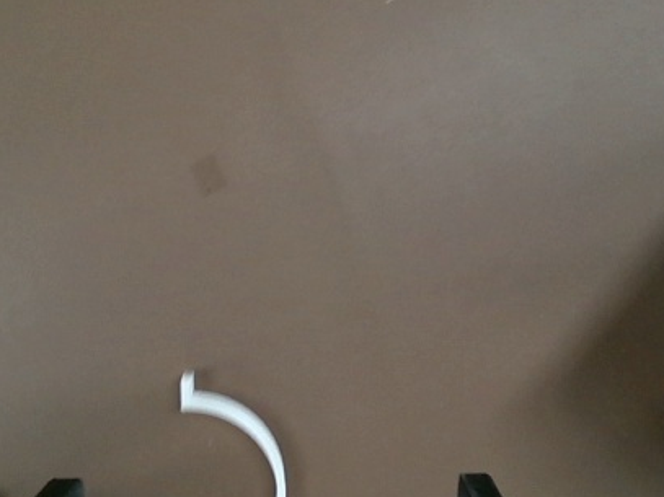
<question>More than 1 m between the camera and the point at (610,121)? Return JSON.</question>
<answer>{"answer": false}</answer>
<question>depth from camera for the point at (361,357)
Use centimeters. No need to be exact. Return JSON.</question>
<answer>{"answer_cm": 54}</answer>
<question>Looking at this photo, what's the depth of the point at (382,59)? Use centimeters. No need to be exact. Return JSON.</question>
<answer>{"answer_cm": 54}</answer>
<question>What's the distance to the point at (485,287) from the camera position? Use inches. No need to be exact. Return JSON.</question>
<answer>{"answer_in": 22}</answer>
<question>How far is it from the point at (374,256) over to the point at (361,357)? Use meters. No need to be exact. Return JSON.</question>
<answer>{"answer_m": 0.09}</answer>
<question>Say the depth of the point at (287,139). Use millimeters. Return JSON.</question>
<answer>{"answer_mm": 533}</answer>
